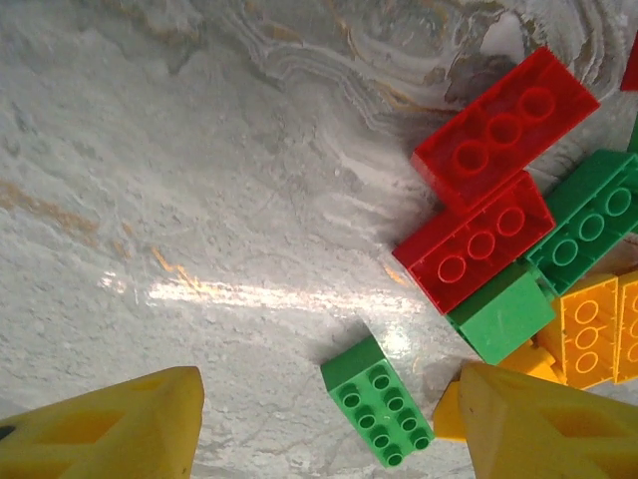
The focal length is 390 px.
the single green brick width across = 3.1 cm.
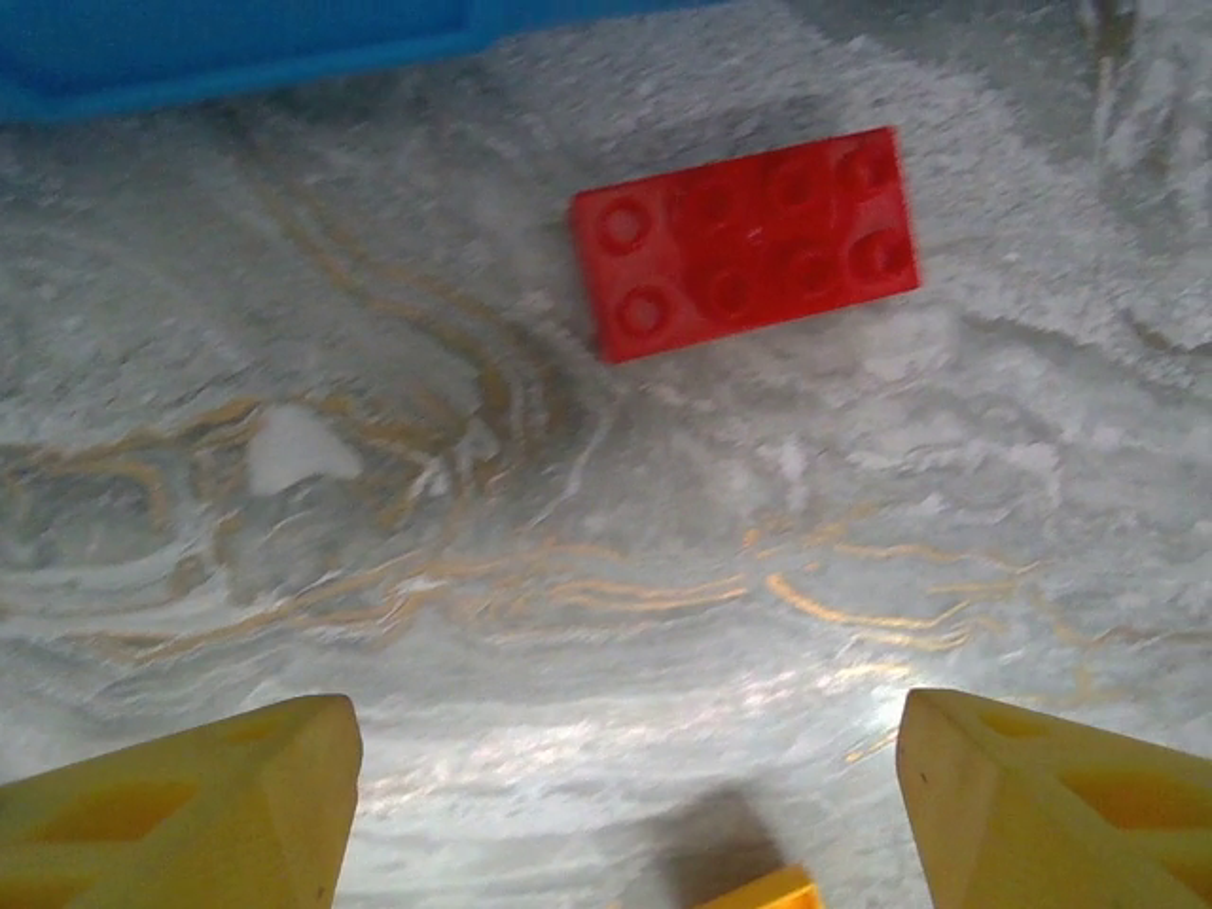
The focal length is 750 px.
the red brick width across = 3.1 cm.
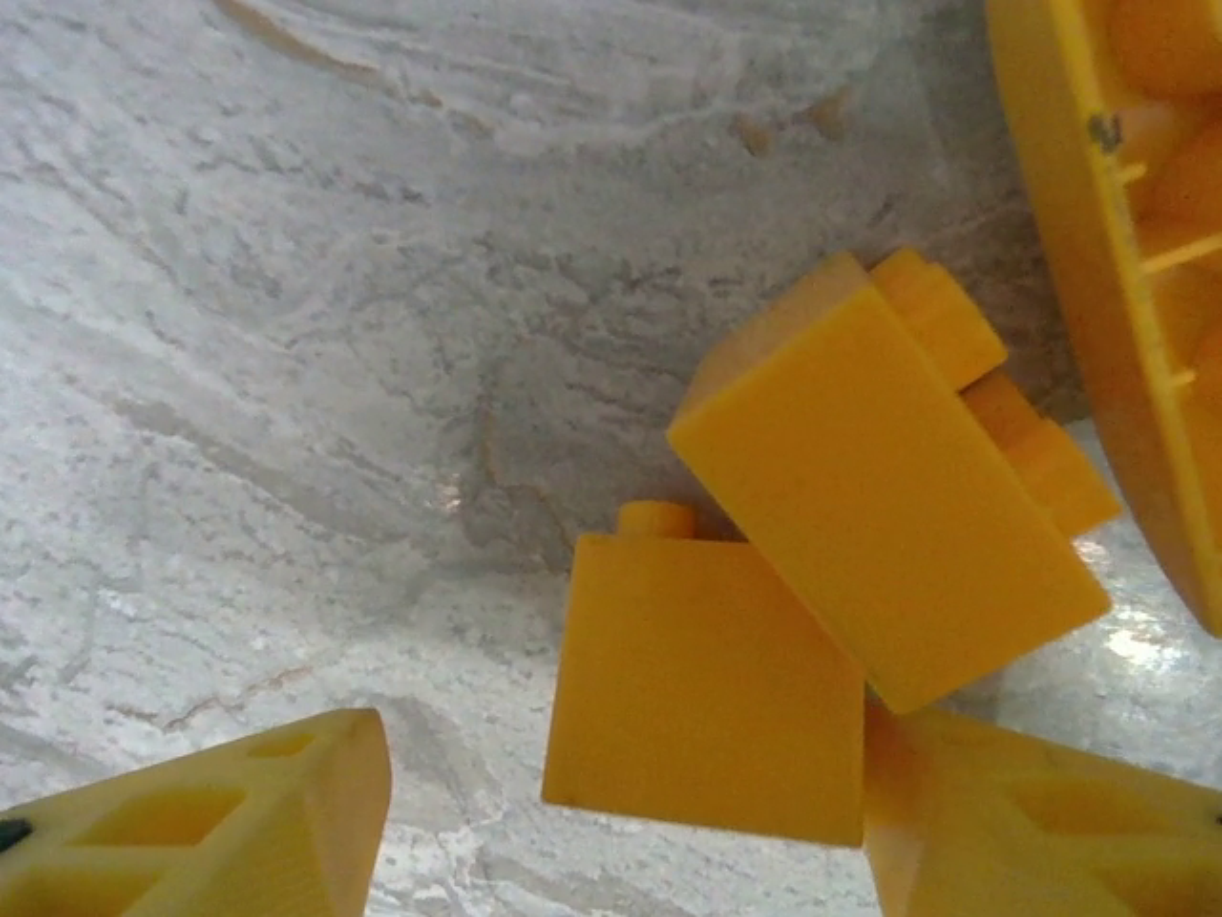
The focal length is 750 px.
the square orange-yellow lego width across = 3.2 cm.
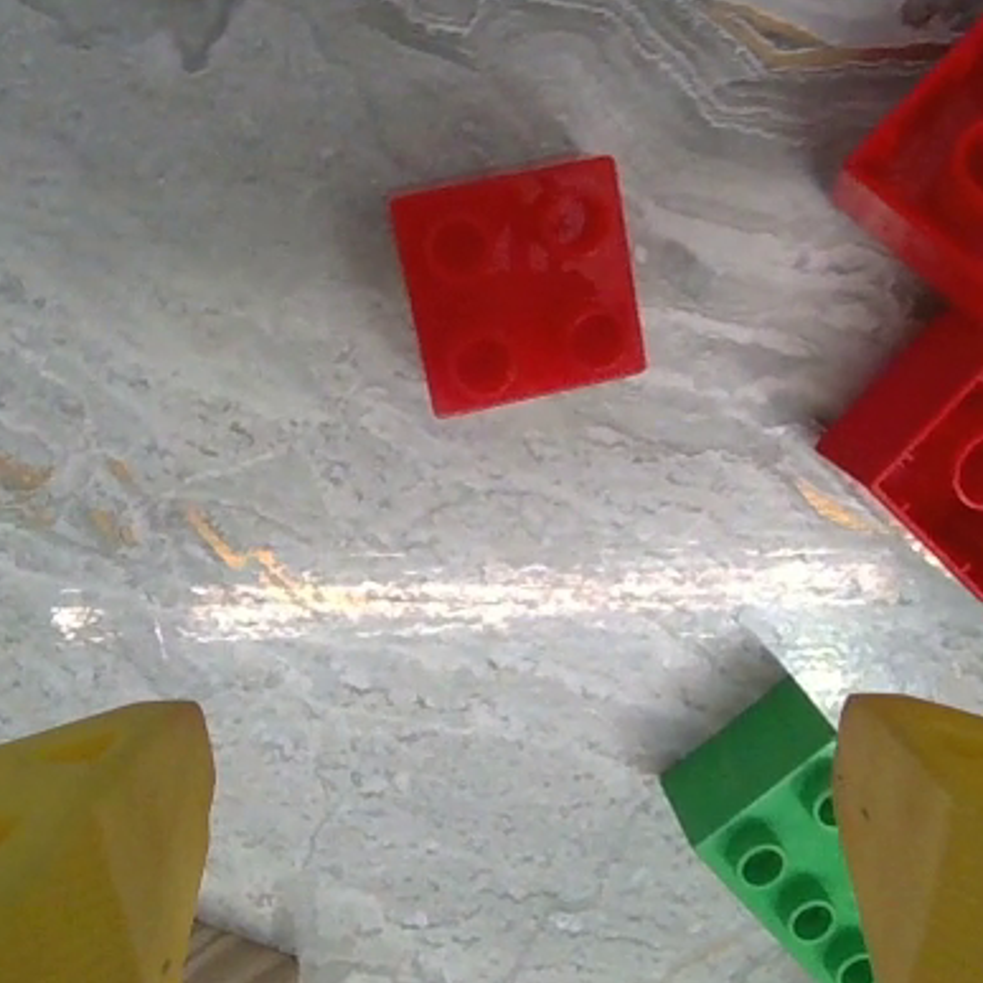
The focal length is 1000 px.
the small red brick width across = 3.2 cm.
